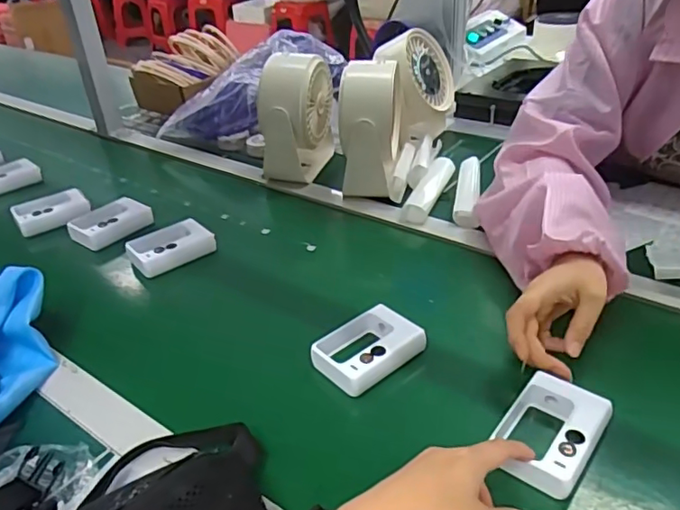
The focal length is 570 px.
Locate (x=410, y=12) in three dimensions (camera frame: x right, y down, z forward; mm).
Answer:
(137, -472, 1103)

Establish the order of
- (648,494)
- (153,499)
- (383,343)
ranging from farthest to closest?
1. (383,343)
2. (648,494)
3. (153,499)

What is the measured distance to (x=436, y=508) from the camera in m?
0.33

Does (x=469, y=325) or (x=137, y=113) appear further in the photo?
(x=137, y=113)

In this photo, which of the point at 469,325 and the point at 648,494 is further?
the point at 469,325

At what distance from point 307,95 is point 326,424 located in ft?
1.54

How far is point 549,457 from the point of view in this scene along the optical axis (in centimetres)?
41.7

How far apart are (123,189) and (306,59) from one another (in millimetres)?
350

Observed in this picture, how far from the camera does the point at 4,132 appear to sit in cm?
105.7

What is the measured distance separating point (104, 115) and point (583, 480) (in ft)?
3.18

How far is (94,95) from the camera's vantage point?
40.14 inches

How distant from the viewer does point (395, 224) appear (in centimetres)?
76.8

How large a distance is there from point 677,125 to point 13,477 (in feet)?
2.59

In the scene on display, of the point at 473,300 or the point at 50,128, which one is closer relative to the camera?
the point at 473,300

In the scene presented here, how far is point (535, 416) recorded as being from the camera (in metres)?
0.49

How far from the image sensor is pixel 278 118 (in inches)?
31.84

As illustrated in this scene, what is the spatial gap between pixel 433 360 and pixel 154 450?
266 millimetres

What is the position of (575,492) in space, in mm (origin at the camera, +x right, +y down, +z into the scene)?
(173, 174, 417)

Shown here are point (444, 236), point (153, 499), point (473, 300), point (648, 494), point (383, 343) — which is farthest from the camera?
point (444, 236)

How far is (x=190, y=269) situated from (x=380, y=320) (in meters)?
0.27

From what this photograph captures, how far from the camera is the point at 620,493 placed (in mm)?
420

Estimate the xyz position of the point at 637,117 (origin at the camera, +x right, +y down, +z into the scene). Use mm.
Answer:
(391, -181, 747)

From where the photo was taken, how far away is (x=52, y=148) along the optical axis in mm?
1041
